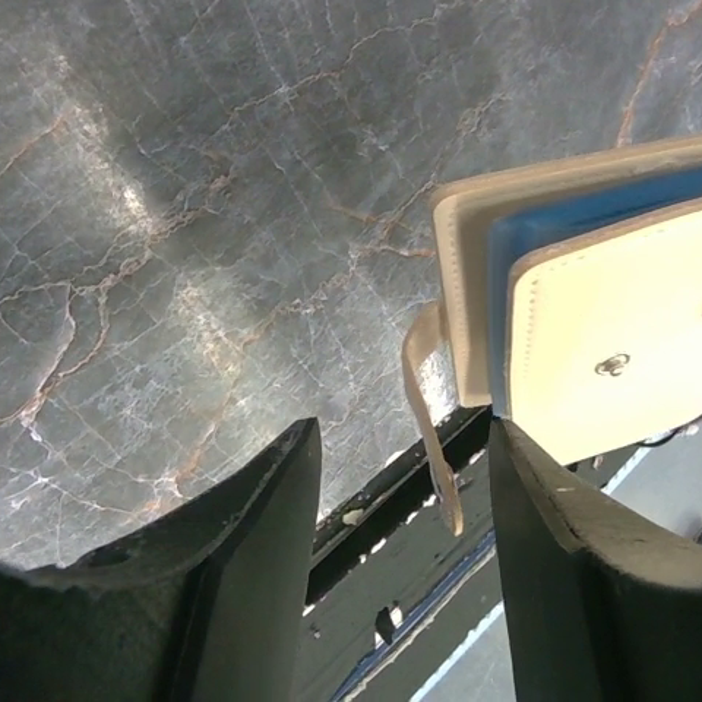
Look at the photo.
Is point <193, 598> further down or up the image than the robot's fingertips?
Down.
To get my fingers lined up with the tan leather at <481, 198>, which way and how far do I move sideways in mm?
15 mm right.
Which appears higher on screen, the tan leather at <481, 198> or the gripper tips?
The tan leather at <481, 198>.
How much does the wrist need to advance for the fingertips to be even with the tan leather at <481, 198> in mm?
16 mm.
